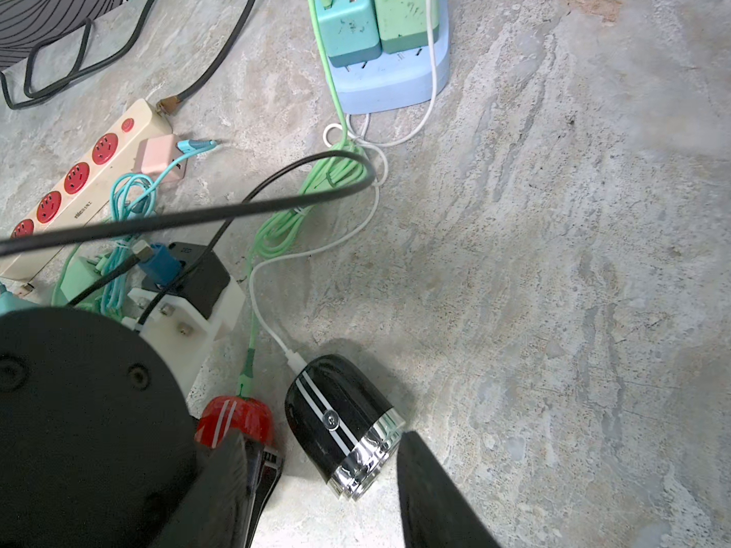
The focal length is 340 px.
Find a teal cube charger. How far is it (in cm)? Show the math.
Pixel: (349, 27)
Opposite edges: (320, 28), (376, 18)
Size in the image = √((376 − 320)² + (28 − 18)²) = 57 px
Actual size ≈ 4.1 cm
Distance = focal length × actual size / size in the image = 340 × 4.1 / 57 = 24.5 cm
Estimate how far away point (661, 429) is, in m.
0.176
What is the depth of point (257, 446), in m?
0.219
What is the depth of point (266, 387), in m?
0.258
